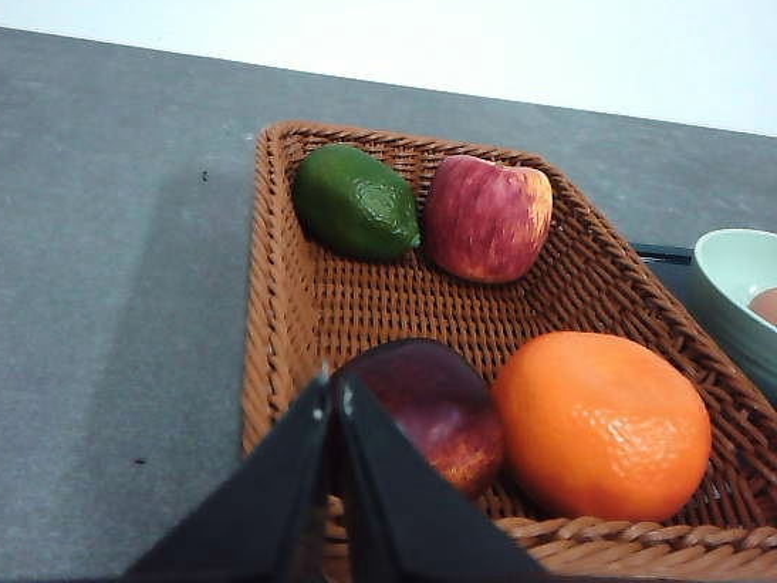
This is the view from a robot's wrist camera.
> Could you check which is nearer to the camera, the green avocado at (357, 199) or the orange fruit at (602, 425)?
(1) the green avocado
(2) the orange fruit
2
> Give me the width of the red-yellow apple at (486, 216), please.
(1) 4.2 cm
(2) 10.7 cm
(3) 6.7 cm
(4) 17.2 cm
3
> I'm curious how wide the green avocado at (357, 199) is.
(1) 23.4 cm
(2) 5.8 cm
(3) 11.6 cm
2
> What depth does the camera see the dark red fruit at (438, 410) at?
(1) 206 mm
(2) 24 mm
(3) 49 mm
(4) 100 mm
1
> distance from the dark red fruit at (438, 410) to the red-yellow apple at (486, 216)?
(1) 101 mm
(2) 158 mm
2
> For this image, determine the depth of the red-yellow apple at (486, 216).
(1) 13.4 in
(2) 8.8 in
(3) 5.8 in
1
